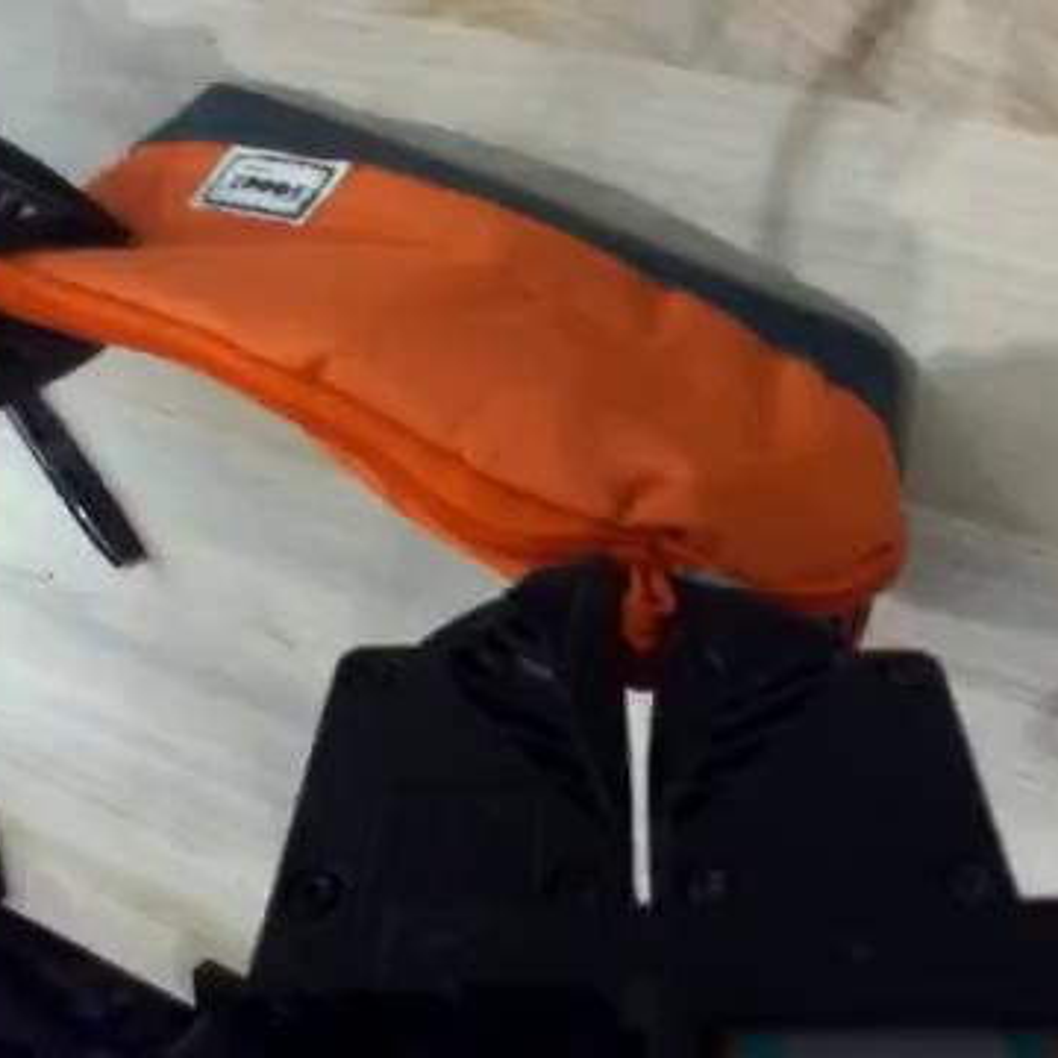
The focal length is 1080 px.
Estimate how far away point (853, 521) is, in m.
0.22
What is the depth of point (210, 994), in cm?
49.1
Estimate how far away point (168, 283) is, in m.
0.23
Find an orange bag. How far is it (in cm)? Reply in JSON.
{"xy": [568, 392], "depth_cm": 21.9}
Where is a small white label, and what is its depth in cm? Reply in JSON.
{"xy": [268, 186], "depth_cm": 25.5}
